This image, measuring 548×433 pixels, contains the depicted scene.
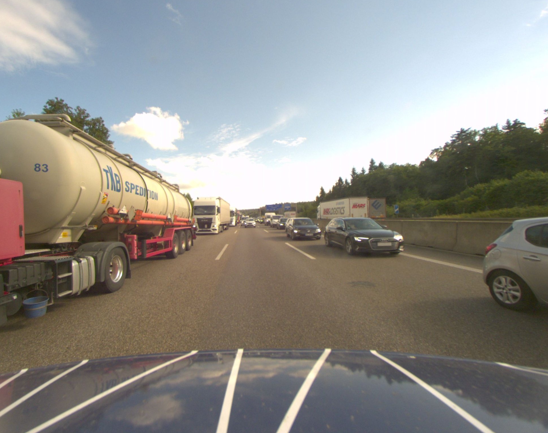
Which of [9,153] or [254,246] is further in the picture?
[254,246]

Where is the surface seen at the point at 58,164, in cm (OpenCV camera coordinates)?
(-376, -91, 403)

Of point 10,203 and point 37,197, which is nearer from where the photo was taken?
point 10,203

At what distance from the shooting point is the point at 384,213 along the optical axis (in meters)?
35.2

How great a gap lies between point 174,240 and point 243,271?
3685mm

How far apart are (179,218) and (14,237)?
335 inches

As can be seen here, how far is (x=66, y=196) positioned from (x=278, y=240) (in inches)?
602

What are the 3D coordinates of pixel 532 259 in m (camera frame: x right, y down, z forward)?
(3.57, 0.61, 4.16)

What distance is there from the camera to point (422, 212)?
5736cm

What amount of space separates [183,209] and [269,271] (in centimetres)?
647

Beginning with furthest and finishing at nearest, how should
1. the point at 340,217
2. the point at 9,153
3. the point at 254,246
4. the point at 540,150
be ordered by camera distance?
the point at 540,150
the point at 340,217
the point at 254,246
the point at 9,153

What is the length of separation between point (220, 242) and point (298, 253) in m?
7.59

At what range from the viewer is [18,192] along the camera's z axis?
12.2 feet

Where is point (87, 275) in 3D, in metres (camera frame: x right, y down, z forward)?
(-3.48, 1.10, 4.36)

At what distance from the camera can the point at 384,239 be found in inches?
382

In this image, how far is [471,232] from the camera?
10433mm

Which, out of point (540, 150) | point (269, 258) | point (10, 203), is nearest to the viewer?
point (10, 203)

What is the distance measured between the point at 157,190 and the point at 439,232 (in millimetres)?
11664

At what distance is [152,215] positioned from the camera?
27.3 ft

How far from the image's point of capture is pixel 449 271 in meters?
8.10

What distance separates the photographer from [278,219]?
130 ft

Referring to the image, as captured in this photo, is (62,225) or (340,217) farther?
(340,217)

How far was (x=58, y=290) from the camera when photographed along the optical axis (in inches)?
146
